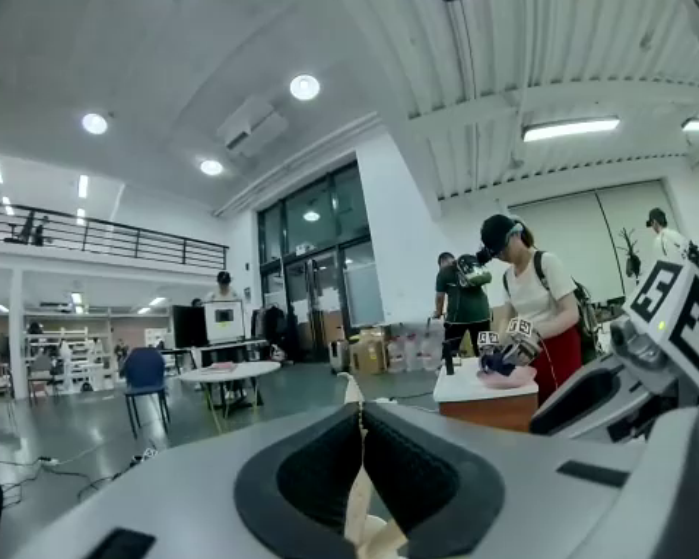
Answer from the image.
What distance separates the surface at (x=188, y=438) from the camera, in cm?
roughly 133.5 cm
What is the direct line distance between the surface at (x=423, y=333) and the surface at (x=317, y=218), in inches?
roughly 139.0 in
